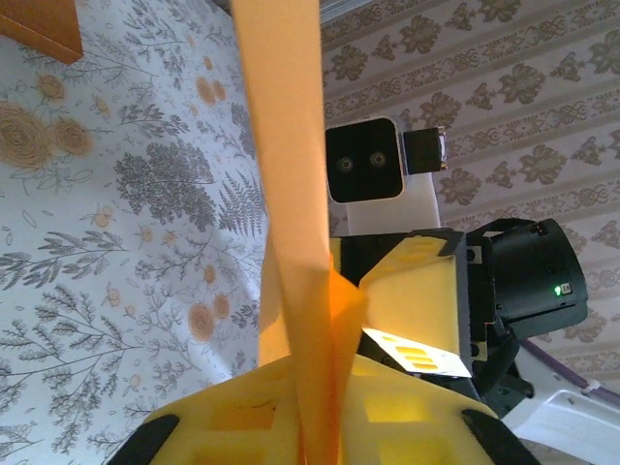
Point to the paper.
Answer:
(287, 145)

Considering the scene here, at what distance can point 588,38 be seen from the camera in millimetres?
583

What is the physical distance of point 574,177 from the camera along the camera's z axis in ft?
1.990

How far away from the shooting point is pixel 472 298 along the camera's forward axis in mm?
179

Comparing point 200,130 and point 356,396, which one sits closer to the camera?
point 356,396

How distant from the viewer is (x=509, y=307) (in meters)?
0.236

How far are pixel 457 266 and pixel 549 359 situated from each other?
247 mm

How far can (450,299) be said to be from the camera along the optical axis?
0.123 m

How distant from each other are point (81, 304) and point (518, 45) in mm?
713

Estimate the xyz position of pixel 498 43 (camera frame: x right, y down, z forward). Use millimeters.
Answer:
(311, -319, 627)

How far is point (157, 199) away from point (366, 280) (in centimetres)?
30.5

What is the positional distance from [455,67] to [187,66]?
45.1 cm

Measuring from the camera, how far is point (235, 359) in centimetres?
42.4

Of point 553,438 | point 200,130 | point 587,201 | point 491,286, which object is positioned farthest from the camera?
point 587,201

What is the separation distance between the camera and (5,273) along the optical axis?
0.227 meters

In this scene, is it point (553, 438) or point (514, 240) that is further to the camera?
point (553, 438)

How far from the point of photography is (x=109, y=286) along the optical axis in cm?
29.3

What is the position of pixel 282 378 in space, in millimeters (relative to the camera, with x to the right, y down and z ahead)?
(-6, 30, 77)
